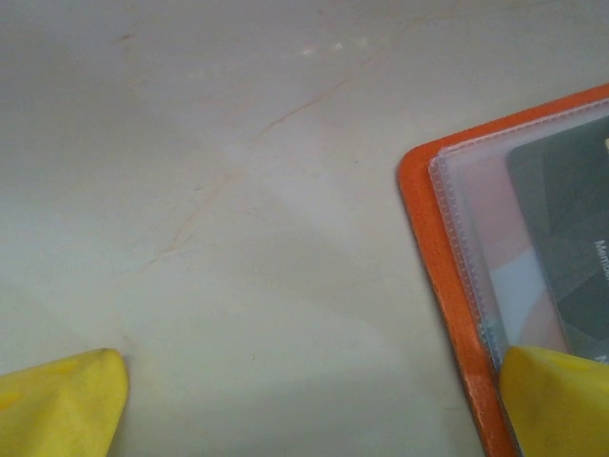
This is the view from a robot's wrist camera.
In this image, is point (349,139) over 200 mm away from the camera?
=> no
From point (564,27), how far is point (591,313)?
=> 8.0 cm
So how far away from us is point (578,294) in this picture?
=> 10.0 cm
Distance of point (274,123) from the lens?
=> 10.0 cm
